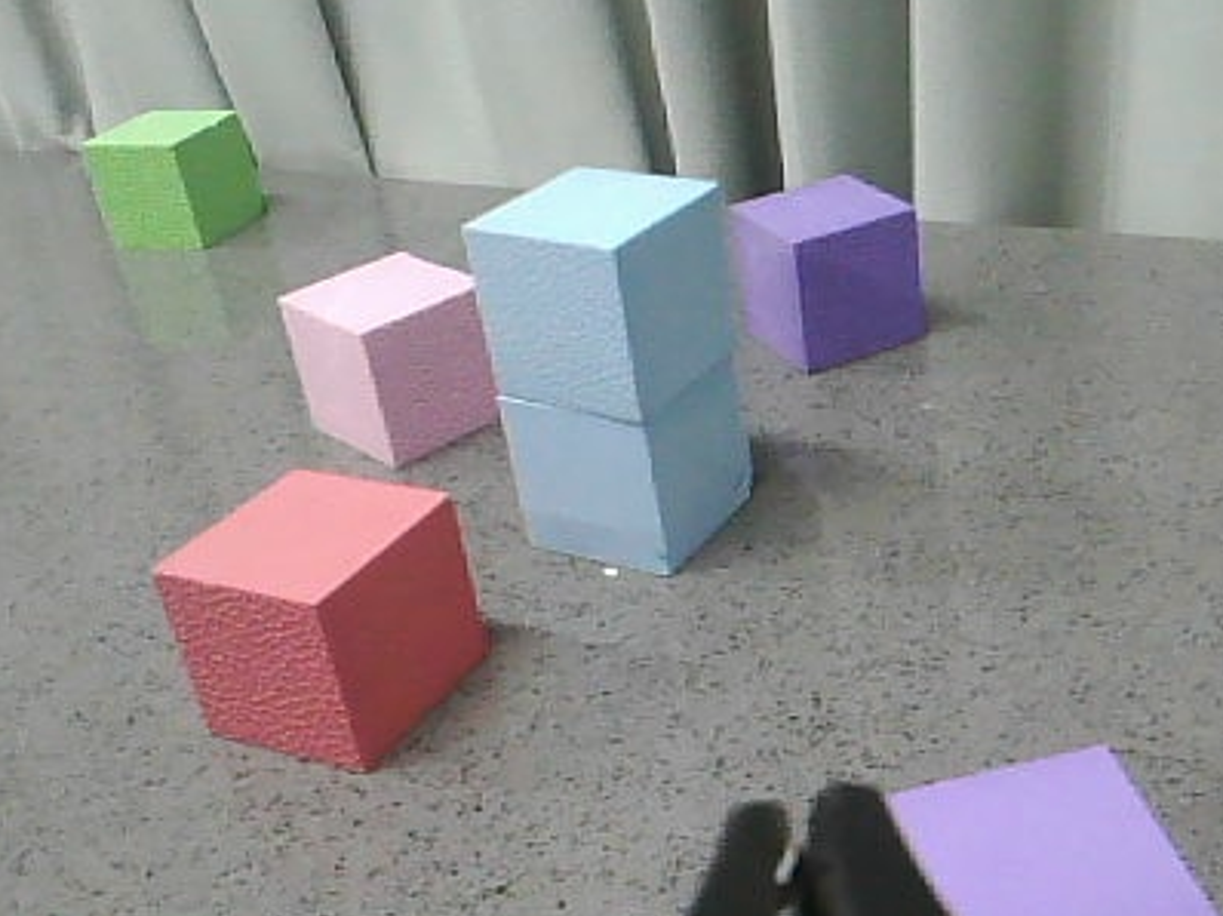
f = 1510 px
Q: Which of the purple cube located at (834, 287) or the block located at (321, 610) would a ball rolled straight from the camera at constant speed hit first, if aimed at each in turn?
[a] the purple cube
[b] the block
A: [b]
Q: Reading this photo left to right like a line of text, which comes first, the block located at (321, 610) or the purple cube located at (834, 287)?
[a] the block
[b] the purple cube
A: [a]
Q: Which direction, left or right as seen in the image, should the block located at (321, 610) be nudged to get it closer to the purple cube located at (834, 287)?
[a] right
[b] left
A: [a]
